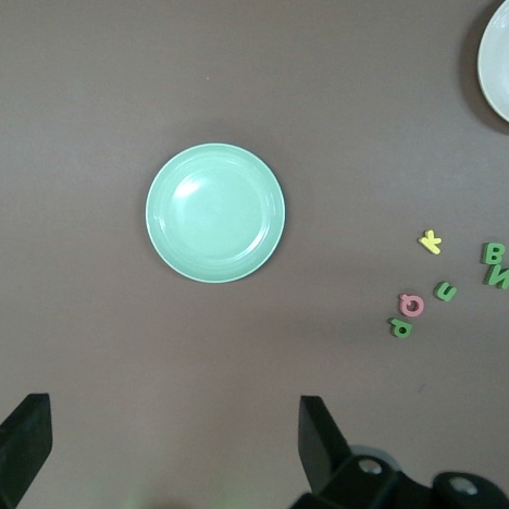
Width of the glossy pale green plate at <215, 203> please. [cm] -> about 19.9 cm
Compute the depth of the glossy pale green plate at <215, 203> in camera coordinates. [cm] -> about 62.5 cm
